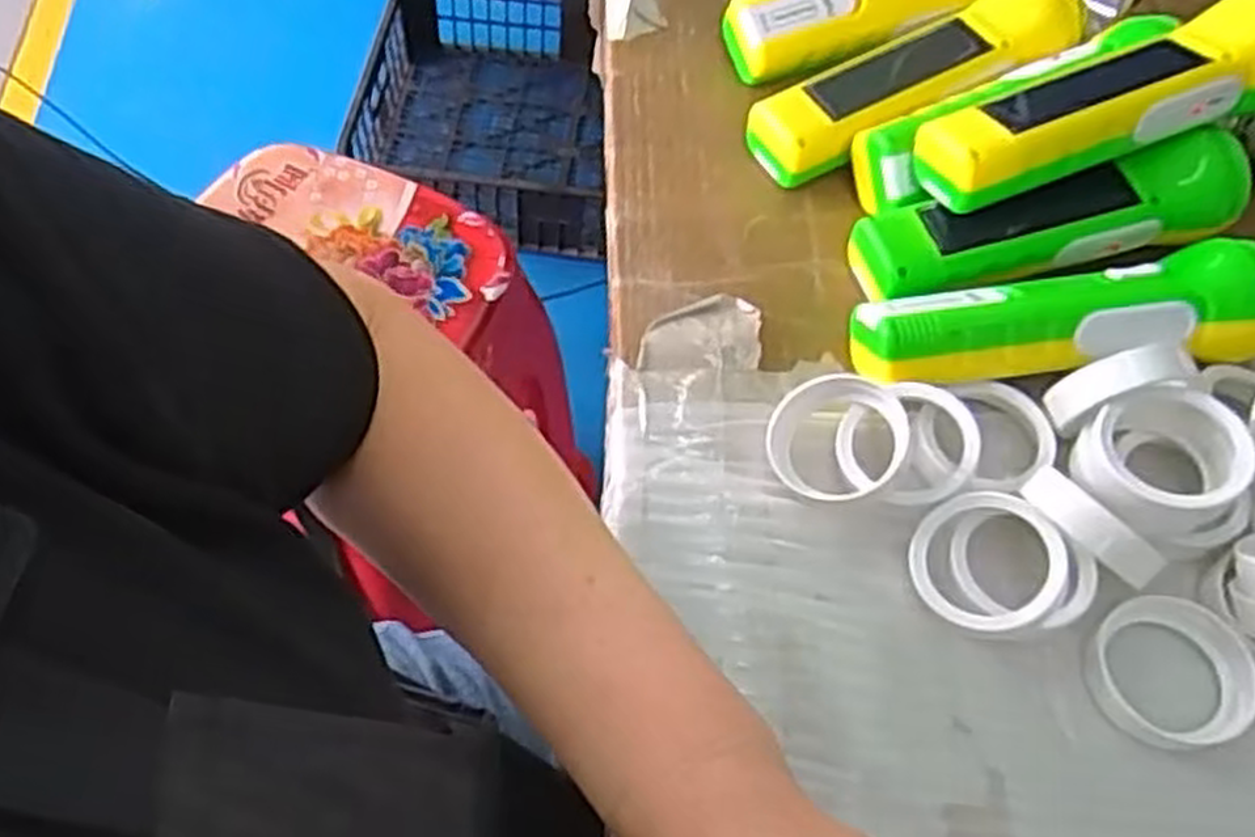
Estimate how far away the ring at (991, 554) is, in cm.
37.2
